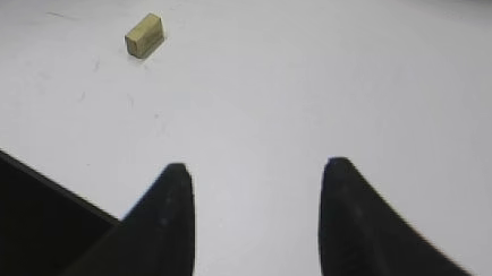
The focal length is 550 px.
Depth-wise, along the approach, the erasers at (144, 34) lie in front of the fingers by 31.4 centimetres.
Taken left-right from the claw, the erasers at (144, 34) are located 8.5 centimetres to the left.
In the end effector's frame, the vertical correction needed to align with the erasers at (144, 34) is 6.7 centimetres down.
